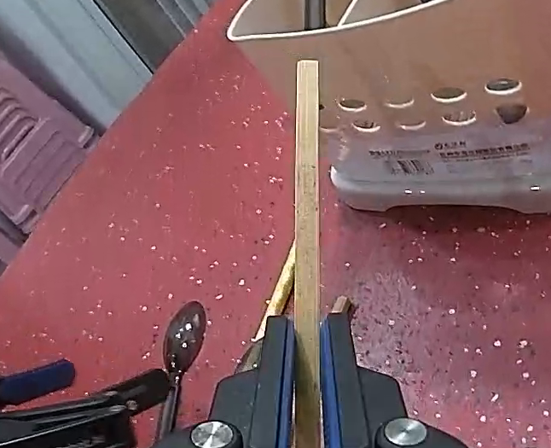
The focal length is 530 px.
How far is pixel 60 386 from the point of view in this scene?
1.006 ft

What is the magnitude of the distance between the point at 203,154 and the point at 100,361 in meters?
0.199

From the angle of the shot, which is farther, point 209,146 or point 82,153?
point 82,153

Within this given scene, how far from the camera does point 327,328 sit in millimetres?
111

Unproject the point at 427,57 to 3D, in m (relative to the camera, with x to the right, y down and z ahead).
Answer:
(0.060, -0.066, 0.195)

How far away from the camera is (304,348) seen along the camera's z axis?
0.108 metres

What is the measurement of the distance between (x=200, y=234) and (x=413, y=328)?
7.45 inches

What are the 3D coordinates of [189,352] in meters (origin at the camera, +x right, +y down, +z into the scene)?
(-0.052, 0.078, 0.310)

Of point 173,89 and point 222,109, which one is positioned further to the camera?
point 173,89

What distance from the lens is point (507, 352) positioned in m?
0.208

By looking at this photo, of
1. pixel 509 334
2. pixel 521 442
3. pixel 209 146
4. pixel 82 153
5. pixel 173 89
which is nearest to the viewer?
pixel 521 442

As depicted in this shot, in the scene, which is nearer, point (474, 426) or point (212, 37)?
point (474, 426)

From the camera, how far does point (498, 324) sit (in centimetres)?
21.8

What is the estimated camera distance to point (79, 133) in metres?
1.535

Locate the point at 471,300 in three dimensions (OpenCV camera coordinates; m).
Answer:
(0.091, 0.037, 0.233)

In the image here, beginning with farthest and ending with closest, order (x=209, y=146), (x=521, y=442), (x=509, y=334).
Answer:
(x=209, y=146)
(x=509, y=334)
(x=521, y=442)

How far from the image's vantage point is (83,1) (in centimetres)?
107.5

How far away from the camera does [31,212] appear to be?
4.834ft

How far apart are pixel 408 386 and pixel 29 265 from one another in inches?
17.02

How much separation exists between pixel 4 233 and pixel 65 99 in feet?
1.496

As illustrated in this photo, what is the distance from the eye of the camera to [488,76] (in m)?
0.191

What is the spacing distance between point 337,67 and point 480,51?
0.209 feet

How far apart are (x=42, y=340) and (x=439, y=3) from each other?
0.394 m
